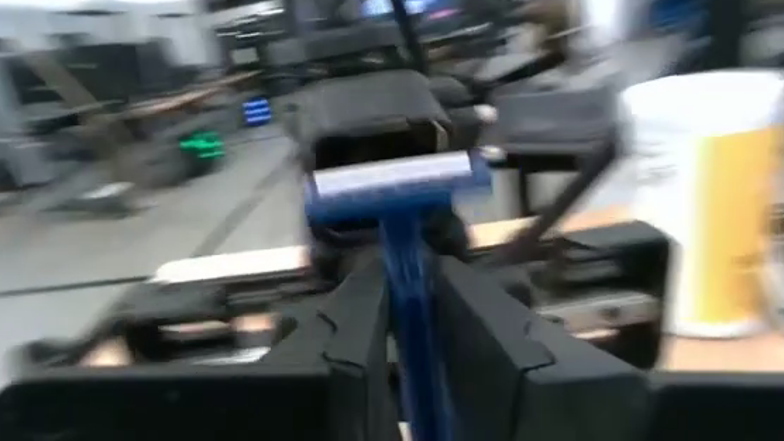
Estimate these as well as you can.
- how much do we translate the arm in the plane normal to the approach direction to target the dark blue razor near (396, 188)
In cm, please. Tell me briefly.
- Shift 0.3 centimetres left and 2.3 centimetres up.
